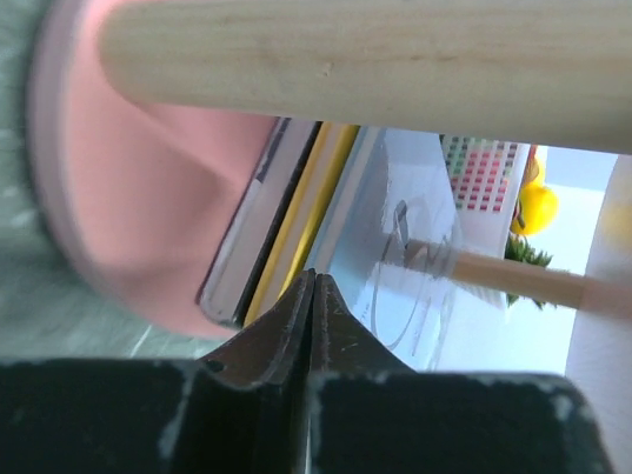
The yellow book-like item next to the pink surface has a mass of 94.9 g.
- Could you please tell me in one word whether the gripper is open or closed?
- Closed
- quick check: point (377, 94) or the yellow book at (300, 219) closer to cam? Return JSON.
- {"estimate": "point (377, 94)"}
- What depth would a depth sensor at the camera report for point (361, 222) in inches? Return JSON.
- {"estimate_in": 8}
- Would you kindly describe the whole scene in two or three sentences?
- The black gripper is at the bottom of a tilted view, pointing towards some thin, book-like items beside a smooth, curved pink surface. Two pale wooden poles cross the view, one of them passing in front of the pink surface. Further back there are white surfaces, a panel with a grid pattern, and something bright yellow near something green.
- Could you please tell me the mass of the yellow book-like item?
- 94.9 g
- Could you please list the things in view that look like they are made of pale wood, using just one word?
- Poles
